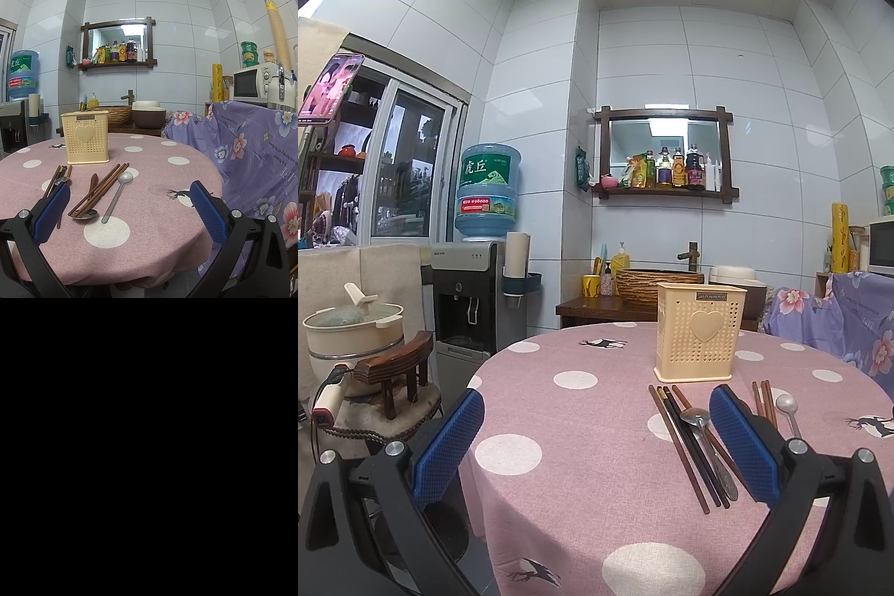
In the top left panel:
The distance of the metal spoon at [85, 214] from the cream perforated utensil holder at [87, 137] is about 25.4 cm.
Width-wise, the cream perforated utensil holder at [87, 137] comes in at 13.1 cm.
The metal spoon at [85, 214] is at a depth of 22.6 cm.
Weighing the sink counter at [115, 119] against the pale translucent spoon at [120, 192] for camera distance, the nearer is the pale translucent spoon.
Between the wooden spoon at [93, 183] and the cream perforated utensil holder at [87, 137], the object deeper in the scene is the cream perforated utensil holder.
